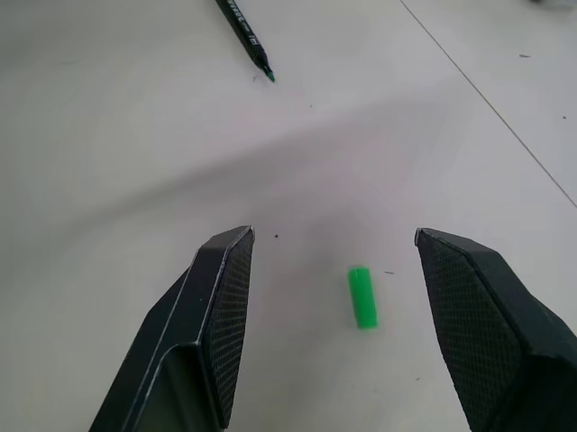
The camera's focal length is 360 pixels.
Q1. Please report the distance between the lens and the cap @ (362, 295). Use cm.
A1. About 17.4 cm

Q2. Tell me the distance between the camera and the surface at (246, 256). Use cm.
A2. About 9.3 cm

Q3. camera to the surface at (246, 56) distance pls
Use cm.
A3. About 25.9 cm

Q4. Relative to the camera, is the surface at (260, 77) nearer than the surface at (209, 350)?
A4. No

Q5. Could you check if the surface at (222, 382) is closer to the camera than 10 cm?
A5. Yes

Q6. Could you estimate how far the surface at (225, 320) is from the camera (cm)?
A6. About 7.1 cm

Q7. Along the viewing direction, how far away is the surface at (498, 294) (cm)?
A7. About 6.4 cm

Q8. What's the spatial distance between the surface at (209, 350) and the cap @ (362, 295) (cm)?
A8. About 12.5 cm

